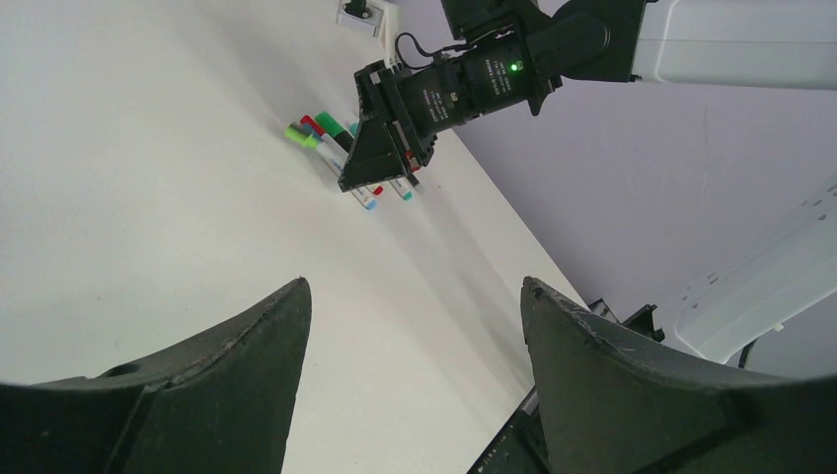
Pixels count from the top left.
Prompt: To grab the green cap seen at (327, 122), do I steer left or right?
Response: Confirmed: left.

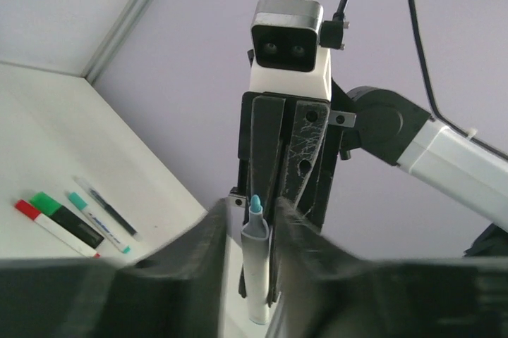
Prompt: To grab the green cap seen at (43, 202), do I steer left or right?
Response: Confirmed: left.

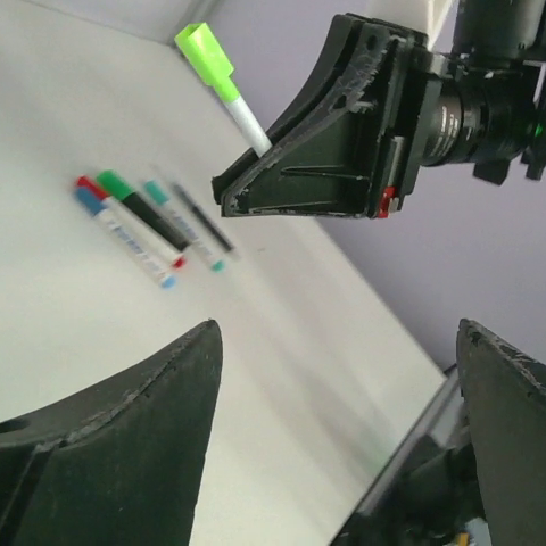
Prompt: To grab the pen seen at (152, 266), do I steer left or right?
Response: Confirmed: left.

